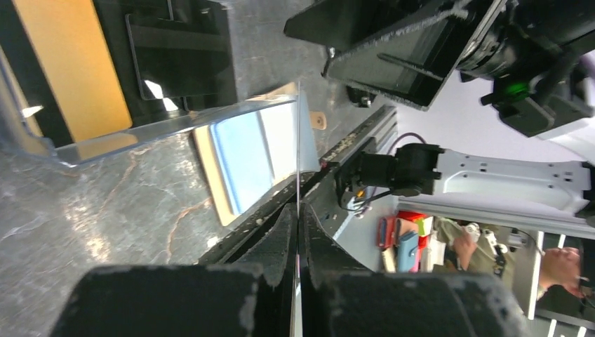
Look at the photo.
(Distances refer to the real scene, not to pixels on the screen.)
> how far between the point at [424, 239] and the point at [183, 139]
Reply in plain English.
About 0.893 m apart.
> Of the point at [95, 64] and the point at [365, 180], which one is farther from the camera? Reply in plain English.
The point at [365, 180] is more distant.
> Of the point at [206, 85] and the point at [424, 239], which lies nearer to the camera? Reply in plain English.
The point at [206, 85] is in front.
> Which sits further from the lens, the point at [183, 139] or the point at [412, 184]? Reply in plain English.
The farther one is the point at [412, 184].
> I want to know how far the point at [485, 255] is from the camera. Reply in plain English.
It's 1.400 m away.
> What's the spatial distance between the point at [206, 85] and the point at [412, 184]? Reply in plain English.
~0.378 m
